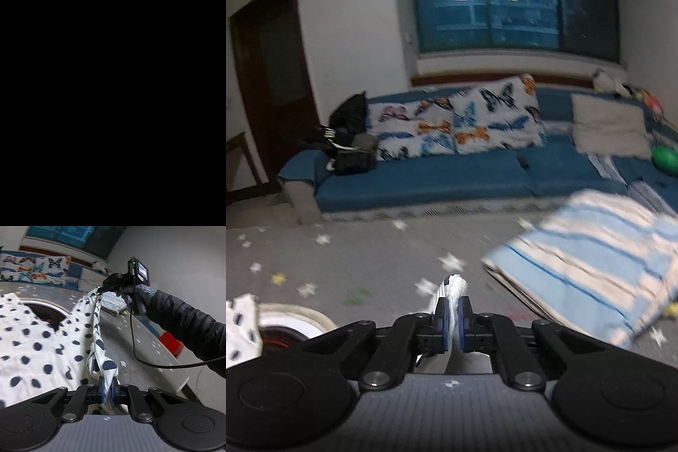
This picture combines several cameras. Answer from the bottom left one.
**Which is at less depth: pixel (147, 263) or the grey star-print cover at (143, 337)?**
That's the grey star-print cover at (143, 337).

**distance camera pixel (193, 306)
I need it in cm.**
The depth is 160.8 cm.

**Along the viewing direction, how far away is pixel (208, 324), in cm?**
27.9 cm or so.

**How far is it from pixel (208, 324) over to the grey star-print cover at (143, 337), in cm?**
~35.2 cm

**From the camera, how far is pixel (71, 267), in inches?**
I'd say 72.2 in.

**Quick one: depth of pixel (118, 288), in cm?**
About 41.4 cm from the camera.

